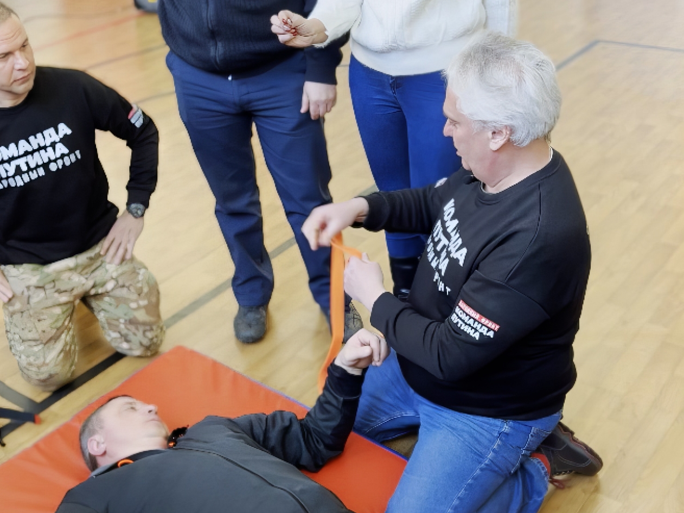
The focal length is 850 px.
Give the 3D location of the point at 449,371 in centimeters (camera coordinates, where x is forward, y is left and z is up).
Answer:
(186, -23, -25)

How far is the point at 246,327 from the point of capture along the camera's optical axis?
3.06 metres

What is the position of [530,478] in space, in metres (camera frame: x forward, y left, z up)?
(2.15, -0.47, -0.56)

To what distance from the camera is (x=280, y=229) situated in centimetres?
381

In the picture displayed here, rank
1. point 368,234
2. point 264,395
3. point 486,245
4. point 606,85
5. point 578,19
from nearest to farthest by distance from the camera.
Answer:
point 486,245, point 264,395, point 368,234, point 606,85, point 578,19

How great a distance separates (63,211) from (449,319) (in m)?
1.43

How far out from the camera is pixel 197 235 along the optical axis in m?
3.77

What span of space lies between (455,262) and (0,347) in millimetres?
1931

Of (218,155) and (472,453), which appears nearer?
(472,453)

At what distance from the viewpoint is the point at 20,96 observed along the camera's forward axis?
2.54m

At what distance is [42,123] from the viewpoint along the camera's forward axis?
2576mm

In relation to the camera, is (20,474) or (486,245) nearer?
(486,245)

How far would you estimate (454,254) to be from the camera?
6.26 ft

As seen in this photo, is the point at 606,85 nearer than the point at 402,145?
No

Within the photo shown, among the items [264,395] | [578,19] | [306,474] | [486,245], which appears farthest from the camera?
[578,19]

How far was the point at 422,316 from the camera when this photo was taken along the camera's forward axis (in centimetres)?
192

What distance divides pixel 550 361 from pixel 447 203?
1.45ft

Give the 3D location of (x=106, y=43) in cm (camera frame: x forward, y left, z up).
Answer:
(640, 179, 163)

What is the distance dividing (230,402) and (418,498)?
783mm

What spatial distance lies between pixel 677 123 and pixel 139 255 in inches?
117

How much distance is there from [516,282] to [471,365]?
0.21m

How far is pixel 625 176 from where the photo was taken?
13.5ft

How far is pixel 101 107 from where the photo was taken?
2.73m
